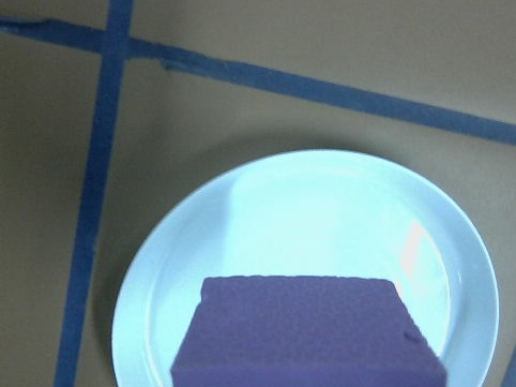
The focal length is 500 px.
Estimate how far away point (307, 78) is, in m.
0.229
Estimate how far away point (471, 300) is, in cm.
25.7
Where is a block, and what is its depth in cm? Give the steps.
Pixel: (296, 369)
Edge pixels: (171, 368), (443, 368)
Span in pixels = 443 − 171 = 272 px
Actual span ≈ 6.1 cm
Depth = focal length × actual span / span in pixels = 500 × 6.1 / 272 = 11.2 cm
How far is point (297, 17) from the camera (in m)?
0.221
